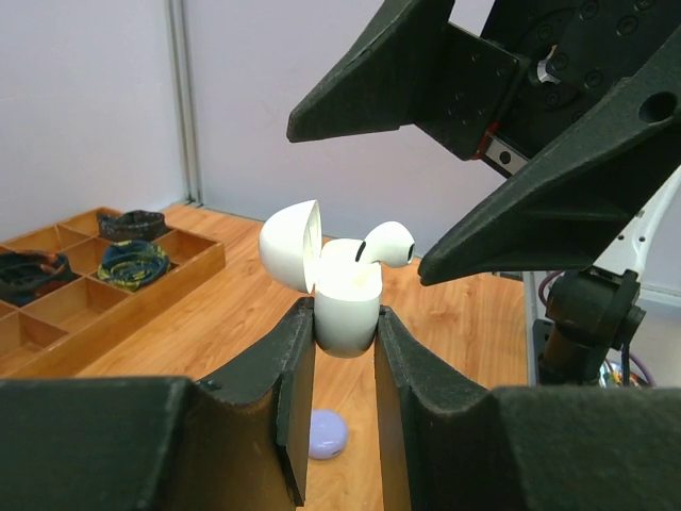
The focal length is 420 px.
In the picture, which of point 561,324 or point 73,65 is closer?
point 561,324

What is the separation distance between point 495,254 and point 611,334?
362 millimetres

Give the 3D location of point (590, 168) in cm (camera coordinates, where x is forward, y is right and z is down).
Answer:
(13.3, 7.8, -2.9)

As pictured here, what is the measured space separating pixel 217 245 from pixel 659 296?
28.85 inches

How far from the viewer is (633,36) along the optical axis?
0.137 meters

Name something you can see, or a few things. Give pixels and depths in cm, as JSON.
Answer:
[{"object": "white charging case", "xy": [346, 309], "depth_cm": 11.8}, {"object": "lid", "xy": [289, 243], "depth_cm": 11.8}, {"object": "pale purple case", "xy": [326, 434], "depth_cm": 38.5}]

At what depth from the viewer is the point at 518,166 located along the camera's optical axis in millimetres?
185

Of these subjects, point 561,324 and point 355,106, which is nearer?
point 355,106

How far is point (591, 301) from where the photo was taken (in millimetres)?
422

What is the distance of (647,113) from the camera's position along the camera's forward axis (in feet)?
0.382

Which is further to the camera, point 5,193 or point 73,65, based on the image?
point 73,65

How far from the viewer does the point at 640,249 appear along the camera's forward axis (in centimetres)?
41.4

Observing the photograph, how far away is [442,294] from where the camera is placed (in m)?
0.654

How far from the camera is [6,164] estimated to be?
58.1cm

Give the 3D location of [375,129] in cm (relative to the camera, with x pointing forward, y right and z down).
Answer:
(20.1, 1.4, -6.3)

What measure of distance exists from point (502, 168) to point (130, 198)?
31.22 inches

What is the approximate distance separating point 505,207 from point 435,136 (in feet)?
0.327

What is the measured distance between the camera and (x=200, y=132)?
90.2 centimetres
